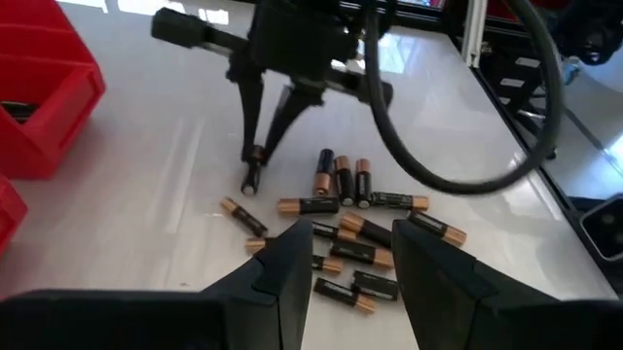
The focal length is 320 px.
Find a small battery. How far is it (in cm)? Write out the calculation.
Pixel: (230, 205)
Edges: (223, 200), (265, 234)
Size in the image = √((265 - 223)² + (234 - 200)²) = 54 px
Physical size ≈ 4.3 cm
Depth = focal length · physical size / size in the image = 320 · 4.3 / 54 = 25.5 cm
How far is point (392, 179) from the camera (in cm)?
29.6
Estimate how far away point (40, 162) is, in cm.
21.5
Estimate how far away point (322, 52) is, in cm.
18.4
